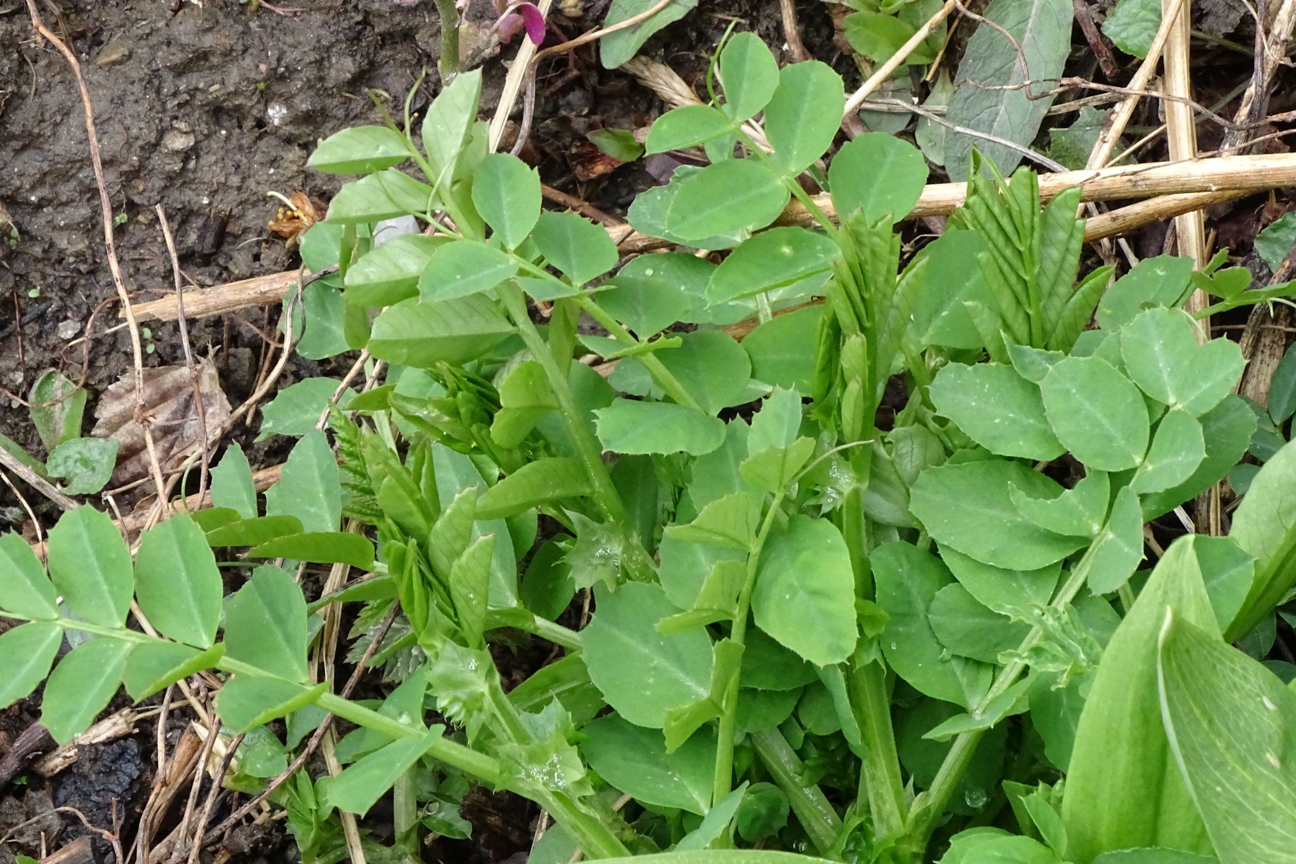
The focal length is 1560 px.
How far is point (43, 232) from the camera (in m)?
0.427
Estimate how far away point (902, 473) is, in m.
0.300
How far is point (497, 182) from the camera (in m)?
0.293
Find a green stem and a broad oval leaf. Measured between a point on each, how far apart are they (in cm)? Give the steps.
Green stem: at (732, 684), depth ≈ 28.2 cm
Broad oval leaf: at (989, 514), depth ≈ 29.0 cm
Gap across the image ≈ 5.7 cm
Depth gap = 29.0 − 28.2 = 0.8 cm
Distance = √(gap across the image² + depth gap²) = √(5.7² + 0.8²) = 5.8 cm
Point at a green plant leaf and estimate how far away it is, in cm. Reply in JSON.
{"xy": [1134, 730], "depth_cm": 23.9}
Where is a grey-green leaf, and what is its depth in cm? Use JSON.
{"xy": [644, 655], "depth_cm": 29.5}
